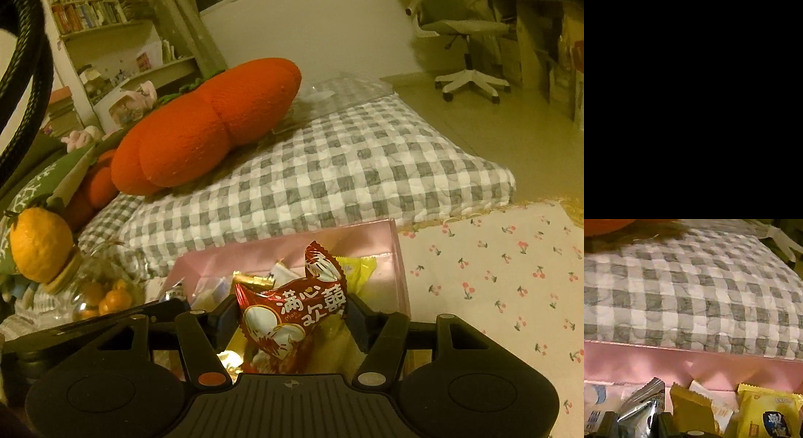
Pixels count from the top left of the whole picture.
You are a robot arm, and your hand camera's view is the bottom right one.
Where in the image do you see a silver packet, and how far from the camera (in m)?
[642,432], 0.144 m

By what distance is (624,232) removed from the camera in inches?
13.92

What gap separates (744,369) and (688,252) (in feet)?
0.511

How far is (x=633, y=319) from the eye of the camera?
27.7cm

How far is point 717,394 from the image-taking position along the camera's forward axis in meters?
0.287

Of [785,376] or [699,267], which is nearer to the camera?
[785,376]

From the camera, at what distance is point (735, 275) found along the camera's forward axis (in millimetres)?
351

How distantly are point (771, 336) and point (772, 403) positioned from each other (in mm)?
97

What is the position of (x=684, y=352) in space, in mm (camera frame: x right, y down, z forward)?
(-7, 20, 260)

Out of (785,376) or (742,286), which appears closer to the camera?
(785,376)

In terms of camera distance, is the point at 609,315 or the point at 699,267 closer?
the point at 609,315

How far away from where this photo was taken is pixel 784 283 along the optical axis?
383mm

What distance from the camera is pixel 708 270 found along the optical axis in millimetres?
338

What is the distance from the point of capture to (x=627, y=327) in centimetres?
27.4

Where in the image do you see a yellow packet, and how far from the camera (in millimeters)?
(768, 413), 247 millimeters

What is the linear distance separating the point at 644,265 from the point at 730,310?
98 mm

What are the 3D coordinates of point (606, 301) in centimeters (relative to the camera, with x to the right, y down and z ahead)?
(-7.7, -2.4, 27.1)

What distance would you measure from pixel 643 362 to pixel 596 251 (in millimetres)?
129

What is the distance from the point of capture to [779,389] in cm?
31.0
